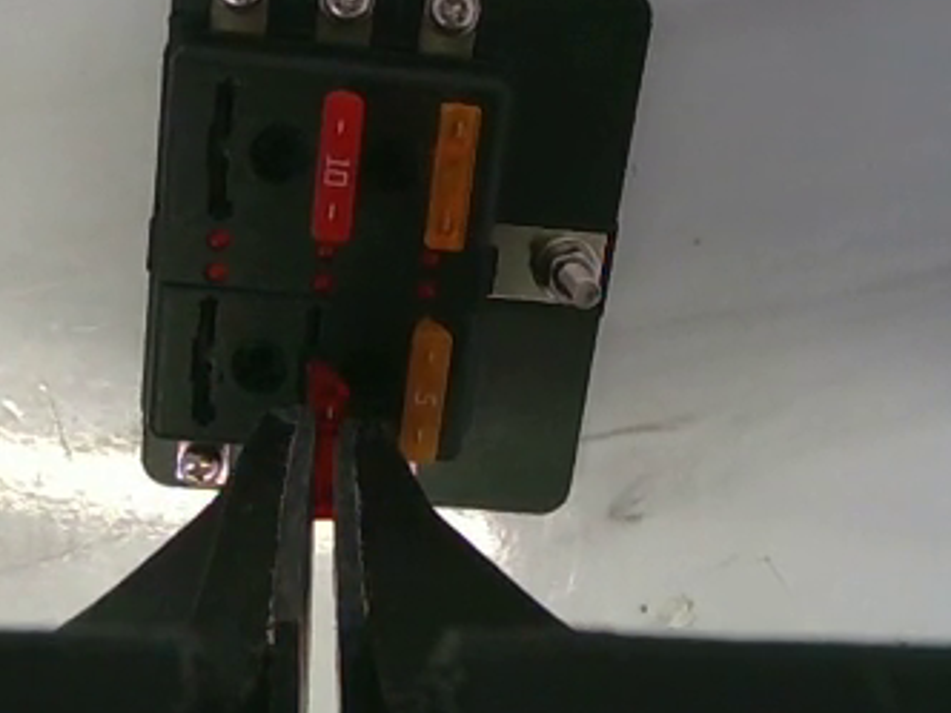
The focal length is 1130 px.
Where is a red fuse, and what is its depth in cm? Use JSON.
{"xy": [342, 127], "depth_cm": 15.5}
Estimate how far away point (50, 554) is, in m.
0.19
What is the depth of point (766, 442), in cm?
19.2
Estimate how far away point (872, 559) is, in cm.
20.0
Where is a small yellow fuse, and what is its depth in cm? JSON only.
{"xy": [456, 153], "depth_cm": 16.0}
